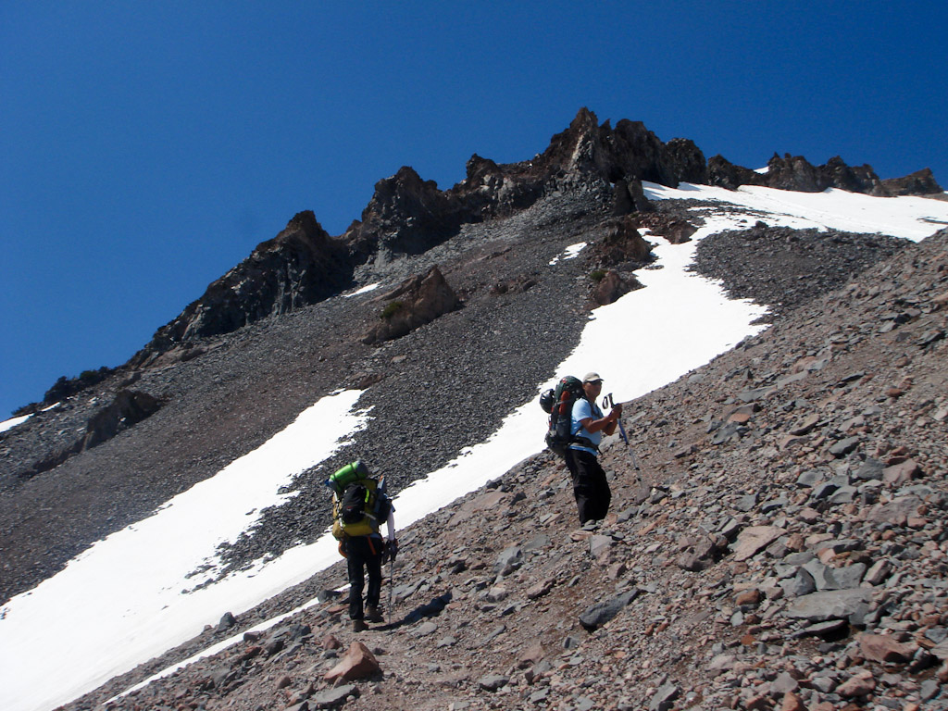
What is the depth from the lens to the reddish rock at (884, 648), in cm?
340.8
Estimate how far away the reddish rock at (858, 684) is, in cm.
328.7
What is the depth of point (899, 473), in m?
4.94
